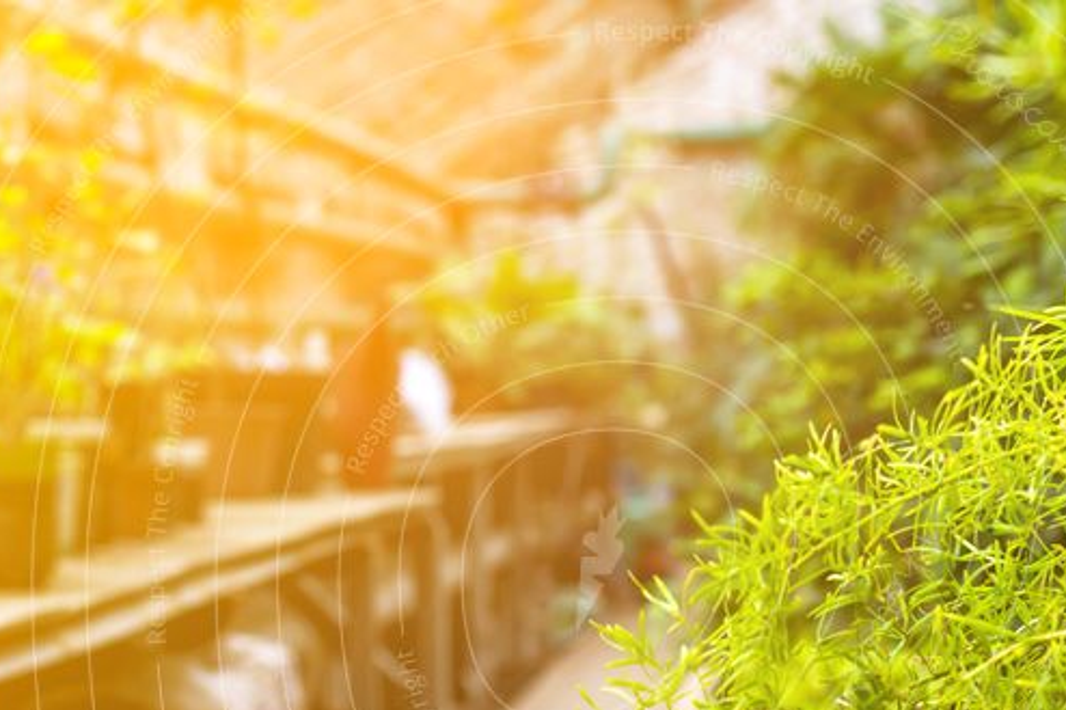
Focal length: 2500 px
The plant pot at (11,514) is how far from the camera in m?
About 2.85 metres.
